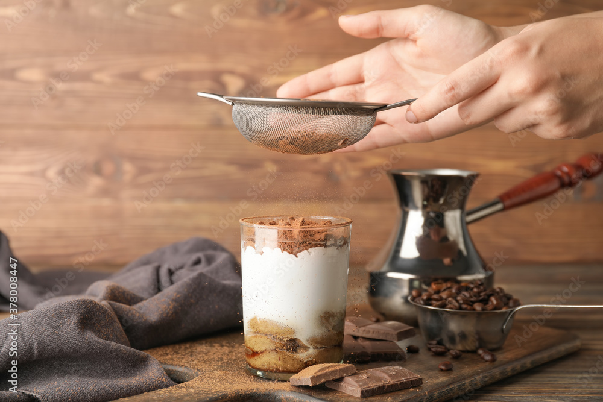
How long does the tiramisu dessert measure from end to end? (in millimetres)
Estimated 100 mm.

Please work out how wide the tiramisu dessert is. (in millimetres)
That'd be about 63 mm.

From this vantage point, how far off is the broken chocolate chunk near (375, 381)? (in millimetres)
The depth is 501 mm.

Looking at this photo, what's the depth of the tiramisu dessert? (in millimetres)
It's roughly 525 mm from the lens.

